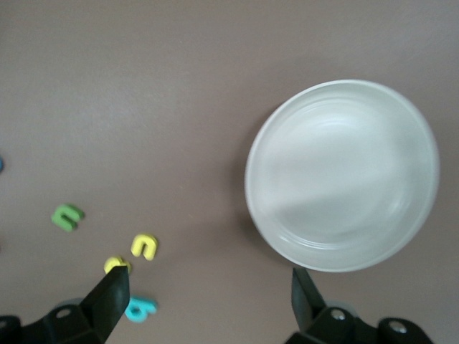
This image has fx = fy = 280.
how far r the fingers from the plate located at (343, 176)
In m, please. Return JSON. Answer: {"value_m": 0.199}
